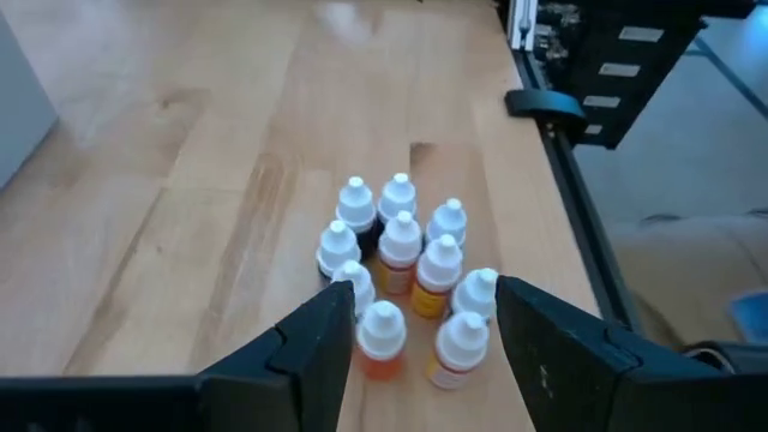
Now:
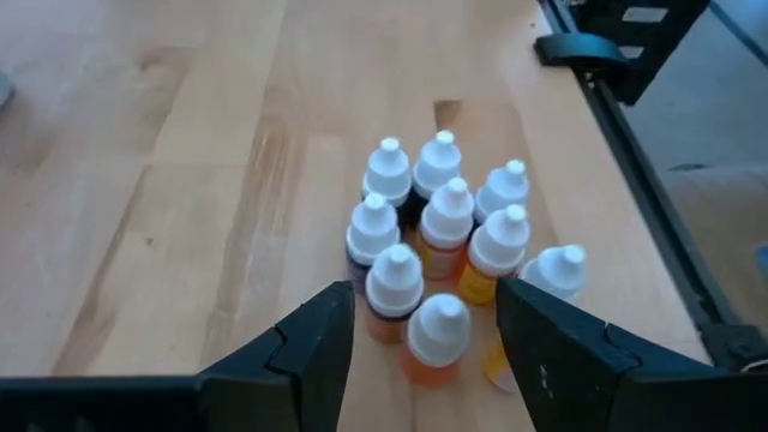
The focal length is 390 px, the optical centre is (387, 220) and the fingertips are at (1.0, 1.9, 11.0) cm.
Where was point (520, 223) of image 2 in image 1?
[450, 249]
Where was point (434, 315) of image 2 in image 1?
[374, 316]
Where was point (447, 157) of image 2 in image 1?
[402, 194]
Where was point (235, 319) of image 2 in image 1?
[223, 319]
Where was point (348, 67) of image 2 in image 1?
[340, 111]
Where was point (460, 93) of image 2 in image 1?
[434, 136]
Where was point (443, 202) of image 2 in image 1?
[394, 229]
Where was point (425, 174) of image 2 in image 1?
[387, 206]
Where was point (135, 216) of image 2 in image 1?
[149, 229]
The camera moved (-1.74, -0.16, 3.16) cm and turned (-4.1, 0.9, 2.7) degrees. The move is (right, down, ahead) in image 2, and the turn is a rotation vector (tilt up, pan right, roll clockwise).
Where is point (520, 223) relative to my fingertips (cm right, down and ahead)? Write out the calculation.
Same point in image 1: (450, 249)
Lens distortion: small
Without the rotation = (450, 249) rotated by (4.1, -0.9, -2.7) degrees = (444, 218)
Disparity in x = 444 − 520 = -76 px
Pixels from centre = 444 − 387 = 57 px
Depth = (focal length × move right − pixels from centre × move ahead) ÷ disparity = (390 × (-1.74) − 57 × 3.16) ÷ (-76) = (-678.6 − 180.12) ÷ (-76) = -858.72 ÷ (-76) = 11.3 cm
Right of the camera = (x − centre x) × depth ÷ focal length = (520 − 387) × 11.3 ÷ 390 = 3.9 cm
Down from the camera = (y − centre y) × depth ÷ focal length = (223 − 220) × 11.3 ÷ 390 = 0.1 cm
From the fingertips = (right, down, depth) − fingertips = (3.9, 0.1, 11.3) − (1.0, 1.9, 11.0) = (2.9, -1.8, 0.3) cm
Between the fingers? maybe
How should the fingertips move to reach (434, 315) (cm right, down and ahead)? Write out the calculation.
Same point in image 1: (374, 316)
Lens distortion: small
Without the rotation = (374, 316) rotated by (4.1, -0.9, -2.7) degrees = (372, 288)
Disparity in x = 372 − 434 = -62 px
Pixels from centre = 372 − 387 = -15 px
Depth = (focal length × move right − pixels from centre × move ahead) ÷ disparity = (390 × (-1.74) − (-15) × 3.16) ÷ (-62) = (-678.6 − (-47.4)) ÷ (-62) = -631.2 ÷ (-62) = 10.2 cm
Right of the camera = (x − centre x) × depth ÷ focal length = (434 − 387) × 10.2 ÷ 390 = 1.2 cm
Down from the camera = (y − centre y) × depth ÷ focal length = (315 − 220) × 10.2 ÷ 390 = 2.5 cm
From the fingertips = (right, down, depth) − fingertips = (1.2, 2.5, 10.2) − (1.0, 1.9, 11.0) = (0.2, 0.6, -0.8) cm
Between the fingers? yes
